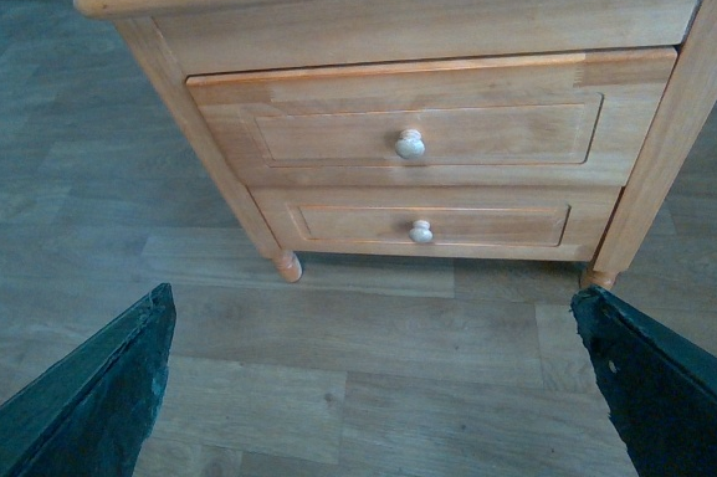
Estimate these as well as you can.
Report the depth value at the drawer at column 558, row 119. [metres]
The depth is 0.389 metres.

